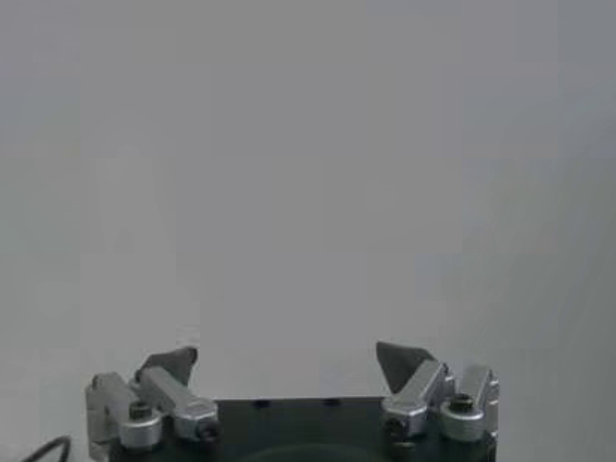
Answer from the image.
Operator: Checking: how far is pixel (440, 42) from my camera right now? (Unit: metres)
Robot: 0.39m
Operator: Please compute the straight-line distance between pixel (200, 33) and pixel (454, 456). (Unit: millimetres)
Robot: 356mm
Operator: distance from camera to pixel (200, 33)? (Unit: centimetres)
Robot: 39cm
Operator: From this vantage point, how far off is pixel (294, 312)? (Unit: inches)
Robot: 17in
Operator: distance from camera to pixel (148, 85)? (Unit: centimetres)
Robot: 39cm
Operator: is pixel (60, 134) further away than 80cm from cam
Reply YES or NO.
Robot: NO
